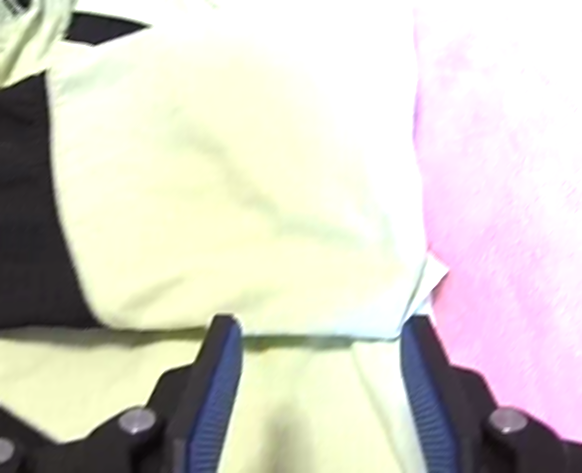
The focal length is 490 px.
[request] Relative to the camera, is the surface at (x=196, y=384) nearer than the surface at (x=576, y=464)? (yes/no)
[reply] no
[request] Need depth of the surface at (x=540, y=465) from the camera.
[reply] I'd estimate 6.4 centimetres.
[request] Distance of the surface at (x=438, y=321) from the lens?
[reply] Looks like 17.7 centimetres.
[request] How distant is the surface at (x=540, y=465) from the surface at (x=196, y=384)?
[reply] About 6.7 centimetres apart.
